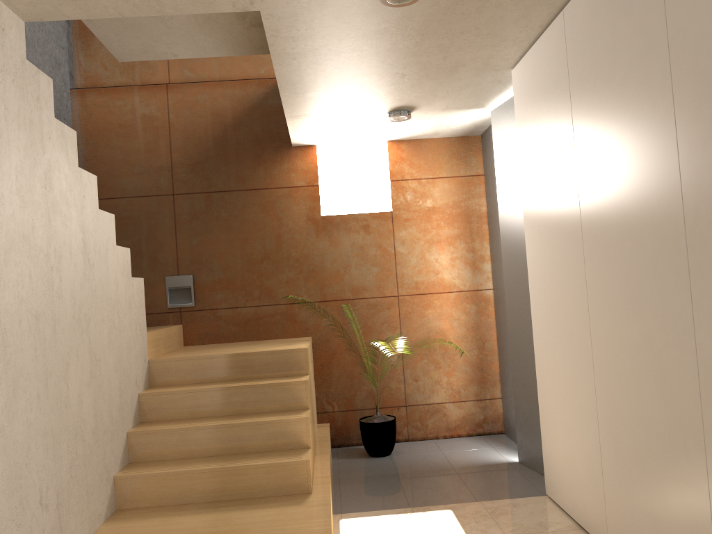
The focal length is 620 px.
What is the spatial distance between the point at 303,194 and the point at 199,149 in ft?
3.07

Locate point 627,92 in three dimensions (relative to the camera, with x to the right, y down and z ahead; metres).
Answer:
(1.02, -0.65, 2.31)

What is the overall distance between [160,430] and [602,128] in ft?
9.24

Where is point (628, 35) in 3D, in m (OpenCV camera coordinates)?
(1.01, -0.85, 2.28)

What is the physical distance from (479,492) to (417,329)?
1.65 m

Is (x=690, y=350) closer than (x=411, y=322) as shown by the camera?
Yes

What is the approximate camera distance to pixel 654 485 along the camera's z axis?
231 cm

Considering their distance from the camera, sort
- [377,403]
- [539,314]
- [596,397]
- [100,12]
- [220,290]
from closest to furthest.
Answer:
[100,12], [596,397], [539,314], [377,403], [220,290]

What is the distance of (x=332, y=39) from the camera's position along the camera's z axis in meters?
3.04

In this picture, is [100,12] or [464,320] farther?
[464,320]

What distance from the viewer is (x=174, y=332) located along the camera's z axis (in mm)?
4810

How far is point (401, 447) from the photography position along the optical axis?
4.96 m

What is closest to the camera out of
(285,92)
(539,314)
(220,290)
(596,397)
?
(596,397)

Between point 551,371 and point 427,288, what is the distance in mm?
1941

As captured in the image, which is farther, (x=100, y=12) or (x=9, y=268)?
(x=100, y=12)

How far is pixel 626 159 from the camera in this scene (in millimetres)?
2358

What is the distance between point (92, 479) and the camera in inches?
118

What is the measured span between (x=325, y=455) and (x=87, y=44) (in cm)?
393

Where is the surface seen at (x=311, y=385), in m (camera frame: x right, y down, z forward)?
(-0.31, 0.82, 4.28)

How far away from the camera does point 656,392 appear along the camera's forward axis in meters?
2.26

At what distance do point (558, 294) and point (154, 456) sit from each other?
2431 millimetres

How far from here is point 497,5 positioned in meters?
2.80

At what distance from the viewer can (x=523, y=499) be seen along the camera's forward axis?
11.5 feet
